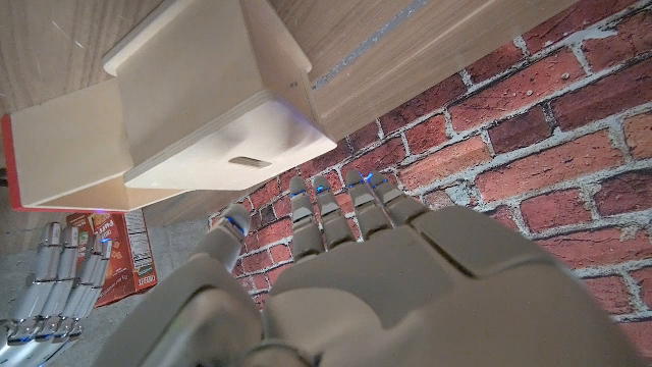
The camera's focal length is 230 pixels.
1. Less than 30 centimeters between the lens and pixel (101,47)? Return a boolean.
True
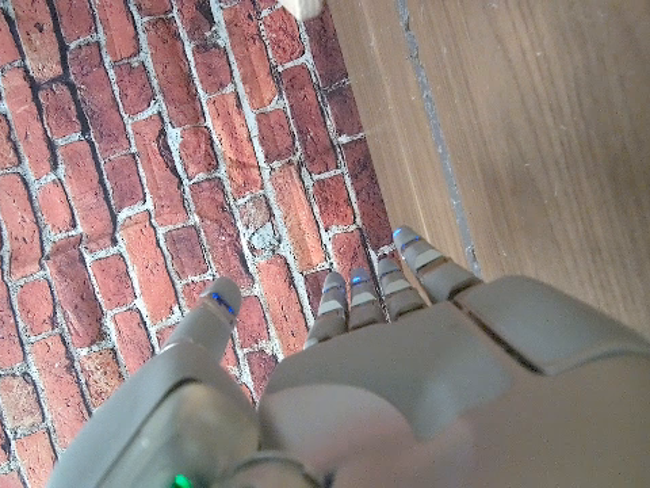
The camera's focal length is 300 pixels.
2. Less than 8 centimeters between the lens and pixel (607,130)? Return a boolean.
False
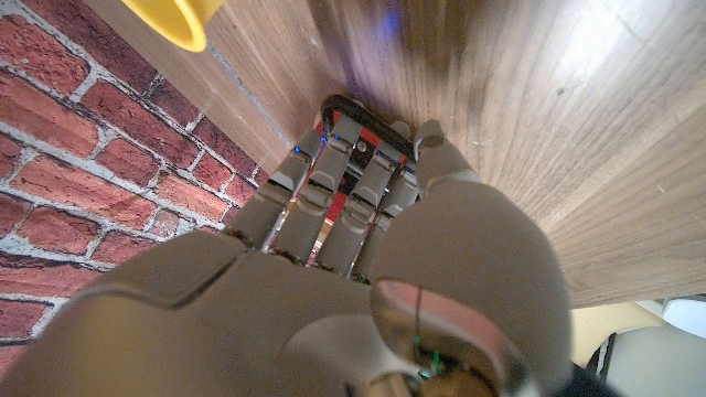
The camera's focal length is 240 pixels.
3. Less than 11 centimeters between the lens and pixel (598,256)? Return a boolean.
False
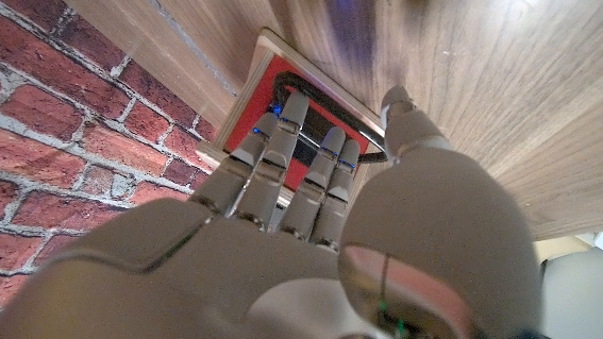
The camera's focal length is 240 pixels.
4. Less than 70 centimeters between the lens and pixel (214,99)? Return a boolean.
True
